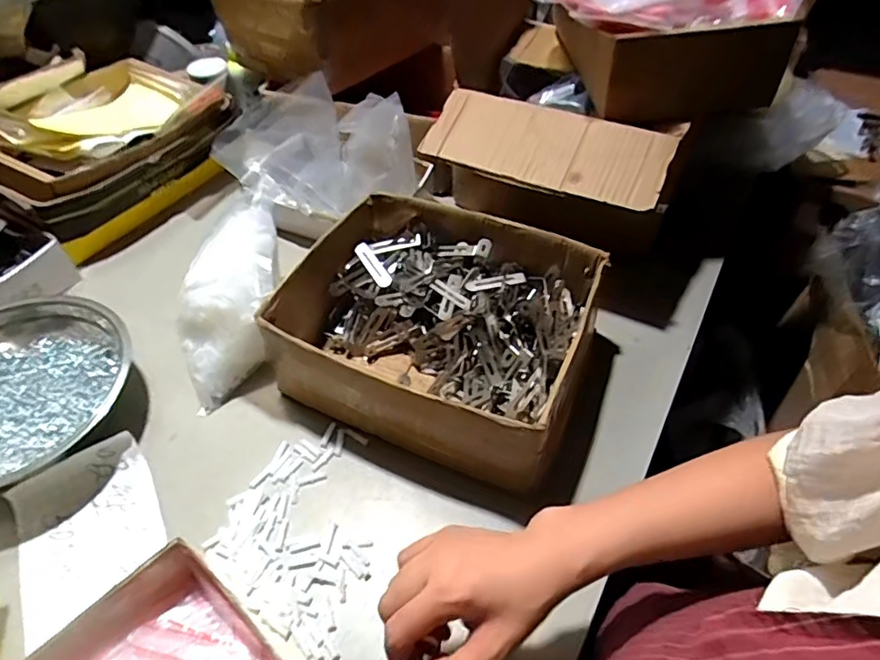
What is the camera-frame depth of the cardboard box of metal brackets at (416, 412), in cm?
64.1
